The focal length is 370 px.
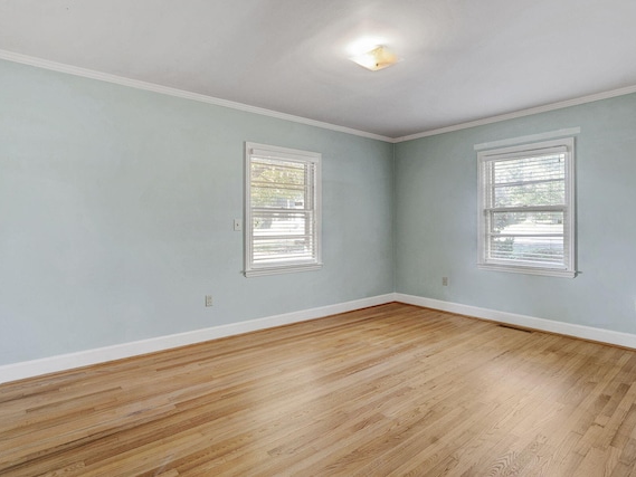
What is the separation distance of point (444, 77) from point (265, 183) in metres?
2.21

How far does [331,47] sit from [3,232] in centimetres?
292

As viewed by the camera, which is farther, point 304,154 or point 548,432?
point 304,154

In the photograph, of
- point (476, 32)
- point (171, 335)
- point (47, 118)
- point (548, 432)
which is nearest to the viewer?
point (548, 432)

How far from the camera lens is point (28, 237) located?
296cm

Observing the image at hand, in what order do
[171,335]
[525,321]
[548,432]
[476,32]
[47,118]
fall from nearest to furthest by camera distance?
[548,432] < [476,32] < [47,118] < [171,335] < [525,321]

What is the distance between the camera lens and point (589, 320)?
392 cm

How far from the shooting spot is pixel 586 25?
8.07 feet

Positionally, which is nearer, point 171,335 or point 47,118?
point 47,118

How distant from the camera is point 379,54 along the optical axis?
2.78m

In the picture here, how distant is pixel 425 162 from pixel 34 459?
17.0 ft

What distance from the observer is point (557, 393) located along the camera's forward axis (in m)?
2.66

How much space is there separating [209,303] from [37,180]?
1874mm

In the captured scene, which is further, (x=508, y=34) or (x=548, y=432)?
(x=508, y=34)

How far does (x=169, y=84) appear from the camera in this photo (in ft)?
11.5

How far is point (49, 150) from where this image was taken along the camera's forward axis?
304cm

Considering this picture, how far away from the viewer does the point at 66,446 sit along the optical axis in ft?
6.66

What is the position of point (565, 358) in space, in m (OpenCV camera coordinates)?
(2.28, 1.10, 3.38)

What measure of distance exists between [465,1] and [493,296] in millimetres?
3597

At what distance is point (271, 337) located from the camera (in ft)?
13.1

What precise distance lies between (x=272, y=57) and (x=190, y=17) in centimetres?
74

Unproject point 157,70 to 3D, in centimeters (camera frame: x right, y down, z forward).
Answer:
(-141, -146, 320)

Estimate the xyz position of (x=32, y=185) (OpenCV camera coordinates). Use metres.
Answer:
(-2.32, -0.43, 2.98)
